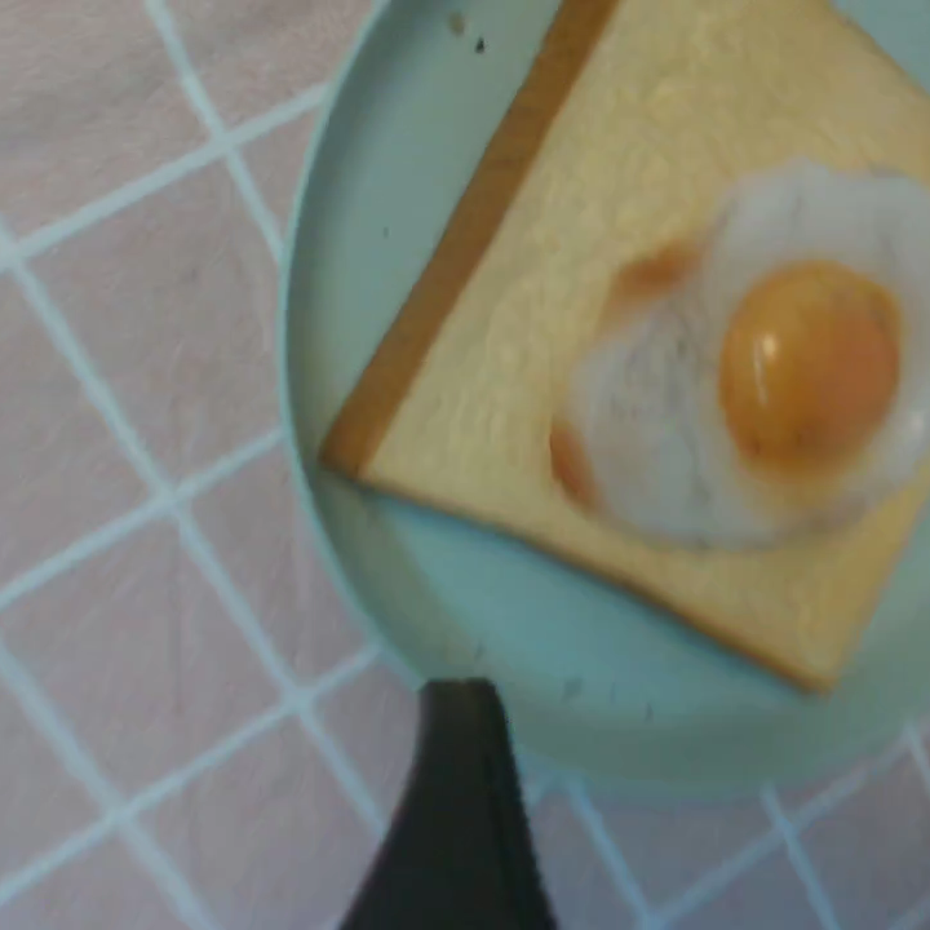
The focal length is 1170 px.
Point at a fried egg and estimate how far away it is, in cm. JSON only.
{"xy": [764, 392], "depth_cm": 19.2}
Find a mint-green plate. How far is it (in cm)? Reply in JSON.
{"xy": [643, 712], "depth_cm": 24.2}
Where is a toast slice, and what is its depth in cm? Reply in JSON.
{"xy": [683, 92], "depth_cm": 18.9}
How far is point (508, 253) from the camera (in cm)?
19.2
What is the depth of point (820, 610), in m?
0.227
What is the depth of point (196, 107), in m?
0.193
